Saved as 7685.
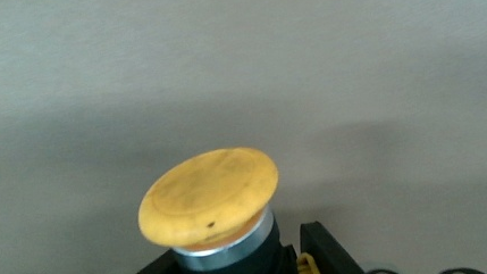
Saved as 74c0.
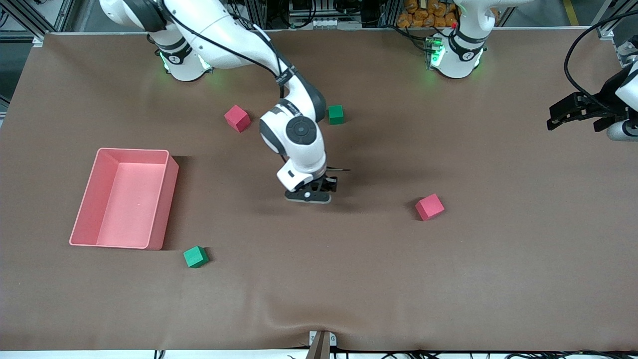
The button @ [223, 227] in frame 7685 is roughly 1.6 in across.
